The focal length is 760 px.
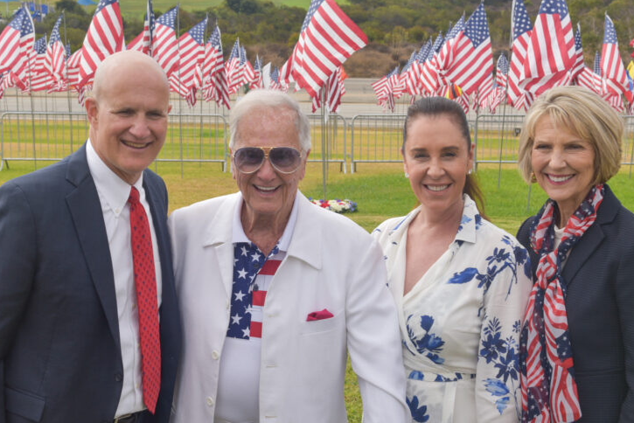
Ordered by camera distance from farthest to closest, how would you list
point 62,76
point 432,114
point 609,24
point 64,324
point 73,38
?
point 73,38 → point 62,76 → point 609,24 → point 432,114 → point 64,324

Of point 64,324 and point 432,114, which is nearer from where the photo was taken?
point 64,324

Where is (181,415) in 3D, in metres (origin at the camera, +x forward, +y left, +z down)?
(2.74, 0.49, 0.74)

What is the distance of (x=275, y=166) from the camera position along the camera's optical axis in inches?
105

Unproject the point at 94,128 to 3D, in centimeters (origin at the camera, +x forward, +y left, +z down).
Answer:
(272, 80, -30)

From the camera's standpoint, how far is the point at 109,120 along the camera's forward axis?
266 cm

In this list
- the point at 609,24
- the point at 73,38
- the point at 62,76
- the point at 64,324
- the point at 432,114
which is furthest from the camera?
the point at 73,38

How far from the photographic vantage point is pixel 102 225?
2567 mm

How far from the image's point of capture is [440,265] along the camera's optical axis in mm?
2789

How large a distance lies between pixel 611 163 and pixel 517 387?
0.89m

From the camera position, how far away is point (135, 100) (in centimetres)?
267

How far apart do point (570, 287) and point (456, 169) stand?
0.58 m

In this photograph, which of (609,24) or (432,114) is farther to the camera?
(609,24)

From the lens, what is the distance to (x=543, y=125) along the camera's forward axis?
115 inches

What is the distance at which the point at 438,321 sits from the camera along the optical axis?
2706mm

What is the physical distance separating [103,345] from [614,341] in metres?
1.75

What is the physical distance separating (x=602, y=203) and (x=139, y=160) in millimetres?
1678

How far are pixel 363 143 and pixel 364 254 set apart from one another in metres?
26.4

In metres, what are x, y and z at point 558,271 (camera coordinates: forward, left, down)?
(2.76, -0.86, 0.21)

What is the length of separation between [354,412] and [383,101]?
41.6 metres

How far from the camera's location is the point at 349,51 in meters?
14.0

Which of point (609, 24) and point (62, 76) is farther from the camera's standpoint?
point (62, 76)

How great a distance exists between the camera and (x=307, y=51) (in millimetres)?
14160
